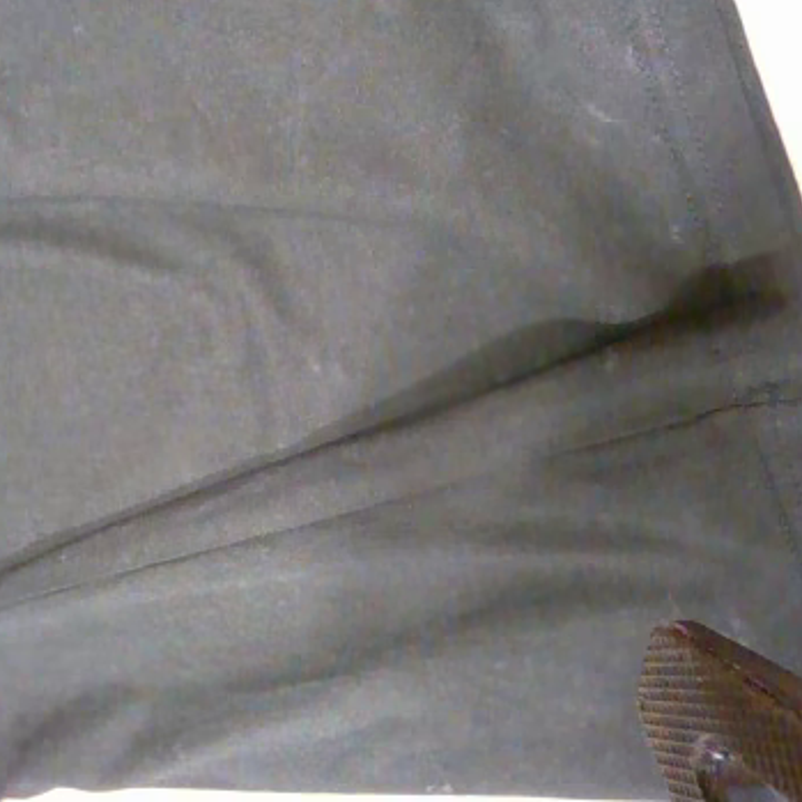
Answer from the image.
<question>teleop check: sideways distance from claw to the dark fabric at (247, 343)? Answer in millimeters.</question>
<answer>17 left</answer>
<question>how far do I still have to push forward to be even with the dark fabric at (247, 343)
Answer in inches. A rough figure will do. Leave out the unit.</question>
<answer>6</answer>
